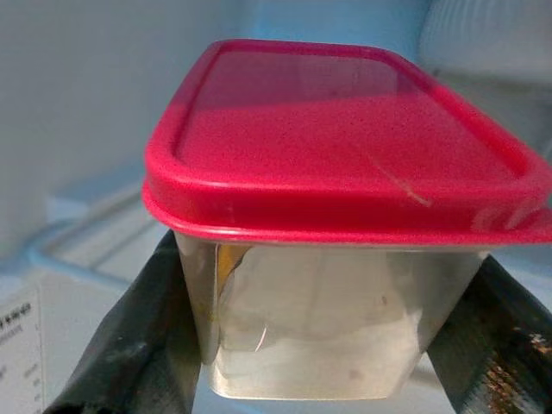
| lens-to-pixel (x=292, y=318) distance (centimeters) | 6.8 |
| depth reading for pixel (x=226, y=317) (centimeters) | 6.7 |
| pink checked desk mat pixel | can't see any pink checked desk mat |
